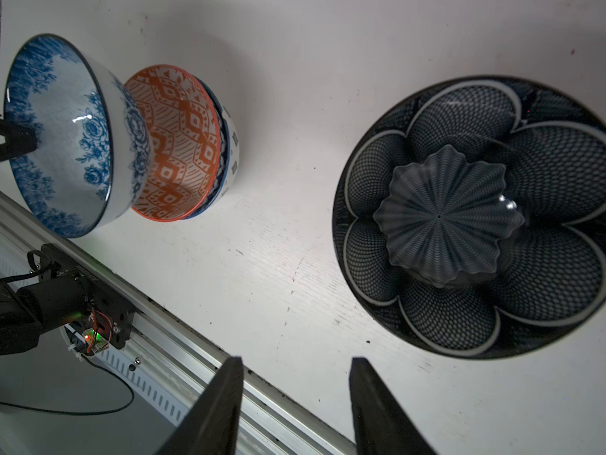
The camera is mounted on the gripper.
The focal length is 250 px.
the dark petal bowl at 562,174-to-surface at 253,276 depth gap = 15 cm.
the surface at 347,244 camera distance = 13 cm.
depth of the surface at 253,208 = 26 cm.
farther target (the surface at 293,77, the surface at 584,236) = The surface at 293,77.
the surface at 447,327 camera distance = 13 cm.
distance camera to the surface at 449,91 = 11 cm.
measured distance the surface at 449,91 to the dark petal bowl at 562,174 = 6 cm.
